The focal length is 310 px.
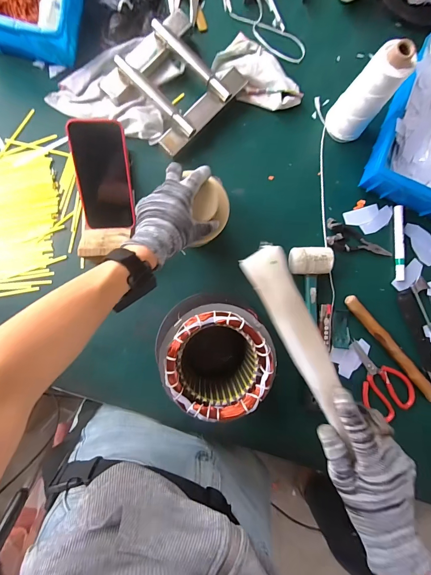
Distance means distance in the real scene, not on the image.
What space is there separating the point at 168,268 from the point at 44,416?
0.460m

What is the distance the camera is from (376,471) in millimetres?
277

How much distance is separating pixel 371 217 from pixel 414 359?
0.276m

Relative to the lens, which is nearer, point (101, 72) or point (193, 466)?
point (193, 466)

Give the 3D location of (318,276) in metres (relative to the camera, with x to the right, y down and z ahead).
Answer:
(0.186, -0.021, 0.553)

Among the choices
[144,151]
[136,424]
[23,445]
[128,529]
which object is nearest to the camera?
[128,529]

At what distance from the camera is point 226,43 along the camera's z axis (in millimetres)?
578

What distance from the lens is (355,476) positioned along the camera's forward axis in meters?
0.294

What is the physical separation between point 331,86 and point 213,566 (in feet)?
2.423

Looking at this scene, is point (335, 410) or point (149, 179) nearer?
point (335, 410)

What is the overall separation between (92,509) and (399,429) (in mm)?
537

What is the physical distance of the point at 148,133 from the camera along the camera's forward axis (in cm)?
54.6

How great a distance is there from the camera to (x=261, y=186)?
577mm

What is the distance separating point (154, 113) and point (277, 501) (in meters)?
1.360

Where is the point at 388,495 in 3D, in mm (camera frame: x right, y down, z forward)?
(155, 186, 274)

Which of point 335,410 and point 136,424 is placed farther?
point 136,424

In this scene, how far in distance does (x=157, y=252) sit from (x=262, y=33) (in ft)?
1.683

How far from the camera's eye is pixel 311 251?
53.3 centimetres

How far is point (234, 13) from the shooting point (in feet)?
1.921

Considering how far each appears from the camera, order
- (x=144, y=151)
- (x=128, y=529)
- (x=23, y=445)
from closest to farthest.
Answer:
(x=128, y=529), (x=144, y=151), (x=23, y=445)

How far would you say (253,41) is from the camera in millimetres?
574

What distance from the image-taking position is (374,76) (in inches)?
18.27

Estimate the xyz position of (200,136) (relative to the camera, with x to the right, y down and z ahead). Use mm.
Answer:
(-27, -281, 570)
